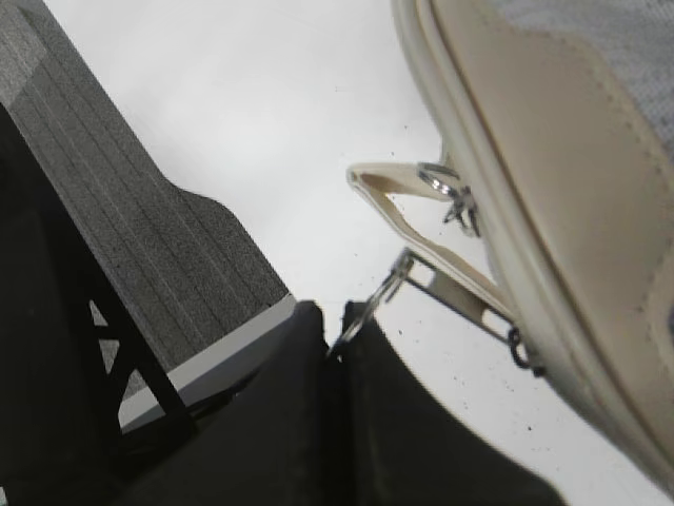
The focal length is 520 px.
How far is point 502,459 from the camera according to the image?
0.063m

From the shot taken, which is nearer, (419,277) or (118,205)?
(419,277)

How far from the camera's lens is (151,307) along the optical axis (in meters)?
1.241

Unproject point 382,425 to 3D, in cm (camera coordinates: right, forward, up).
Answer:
(0.6, 7.1, -2.6)

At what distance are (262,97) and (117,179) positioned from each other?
1.119 m

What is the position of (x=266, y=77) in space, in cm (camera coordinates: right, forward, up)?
(-4.3, 30.8, 9.3)

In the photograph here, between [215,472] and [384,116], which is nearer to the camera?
[215,472]

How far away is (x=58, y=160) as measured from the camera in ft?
4.580

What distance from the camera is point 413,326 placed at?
10.44 inches

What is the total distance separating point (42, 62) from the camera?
1439mm

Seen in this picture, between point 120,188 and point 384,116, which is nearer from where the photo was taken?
point 384,116

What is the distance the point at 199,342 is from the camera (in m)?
1.184

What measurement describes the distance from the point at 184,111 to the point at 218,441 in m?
0.299

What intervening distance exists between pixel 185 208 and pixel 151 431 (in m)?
0.784

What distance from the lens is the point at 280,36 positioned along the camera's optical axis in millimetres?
305

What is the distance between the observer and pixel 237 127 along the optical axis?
31.6 cm

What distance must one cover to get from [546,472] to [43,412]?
0.329 metres

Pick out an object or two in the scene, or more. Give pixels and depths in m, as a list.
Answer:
- grey floor [126,211]: 1.286 m
